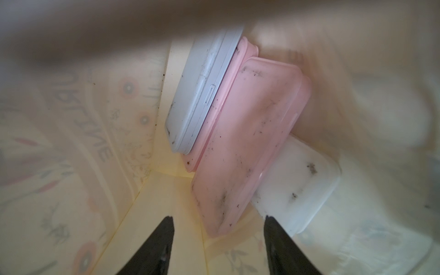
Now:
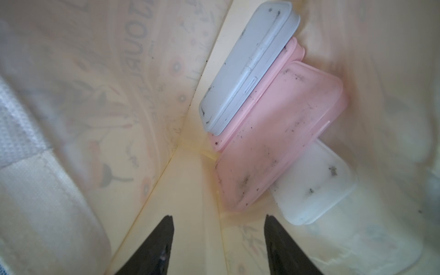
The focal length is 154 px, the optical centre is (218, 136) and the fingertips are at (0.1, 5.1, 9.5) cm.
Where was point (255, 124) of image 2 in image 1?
[223, 133]
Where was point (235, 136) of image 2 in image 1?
[206, 149]
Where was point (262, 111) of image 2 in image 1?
[227, 118]
